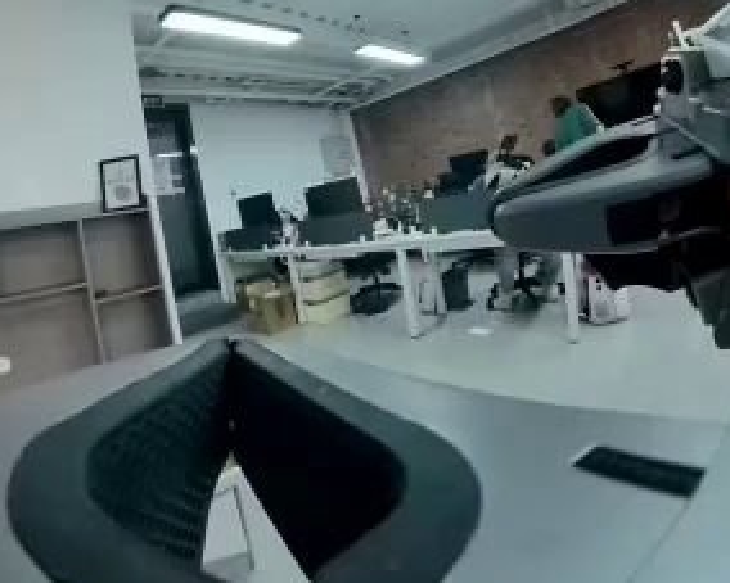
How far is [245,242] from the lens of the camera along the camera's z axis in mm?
4266

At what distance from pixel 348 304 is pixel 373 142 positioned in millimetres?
3312

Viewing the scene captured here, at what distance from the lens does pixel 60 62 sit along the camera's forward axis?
93.6 centimetres

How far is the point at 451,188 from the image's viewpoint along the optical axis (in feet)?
16.63

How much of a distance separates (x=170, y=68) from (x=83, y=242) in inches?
133.19

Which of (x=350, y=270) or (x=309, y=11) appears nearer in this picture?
(x=309, y=11)

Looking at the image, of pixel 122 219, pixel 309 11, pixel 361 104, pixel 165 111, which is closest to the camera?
pixel 122 219

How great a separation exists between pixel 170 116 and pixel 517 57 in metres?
4.81

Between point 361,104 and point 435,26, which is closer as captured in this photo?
point 435,26

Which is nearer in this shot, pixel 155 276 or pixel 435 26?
pixel 155 276

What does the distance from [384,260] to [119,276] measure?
11.233 feet

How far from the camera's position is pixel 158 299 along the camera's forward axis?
1.32 metres

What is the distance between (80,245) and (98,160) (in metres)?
0.36

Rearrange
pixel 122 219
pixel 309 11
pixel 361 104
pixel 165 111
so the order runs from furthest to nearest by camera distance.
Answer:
pixel 361 104
pixel 165 111
pixel 309 11
pixel 122 219

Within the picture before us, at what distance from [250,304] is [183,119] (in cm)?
248.0

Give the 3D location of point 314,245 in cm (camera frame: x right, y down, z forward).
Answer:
(-45.5, -42.1, 367.4)

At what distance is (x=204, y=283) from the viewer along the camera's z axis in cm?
459.9

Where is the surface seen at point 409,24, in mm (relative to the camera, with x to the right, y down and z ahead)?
(726, -3013, 3965)

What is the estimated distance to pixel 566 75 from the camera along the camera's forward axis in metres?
4.67

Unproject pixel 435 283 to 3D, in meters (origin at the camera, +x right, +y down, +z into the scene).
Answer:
(0.625, -0.059, 3.679)

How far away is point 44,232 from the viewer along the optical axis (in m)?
1.00

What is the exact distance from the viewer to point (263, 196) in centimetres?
405.5

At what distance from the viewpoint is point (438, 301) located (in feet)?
12.24
